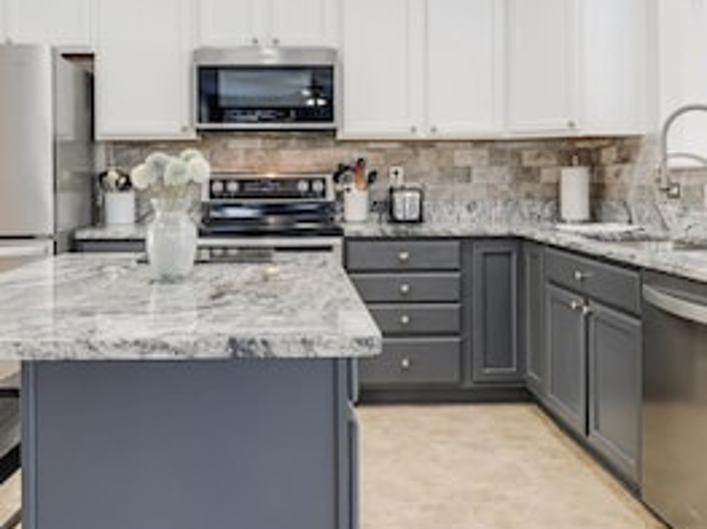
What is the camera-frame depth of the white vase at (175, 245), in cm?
218.2
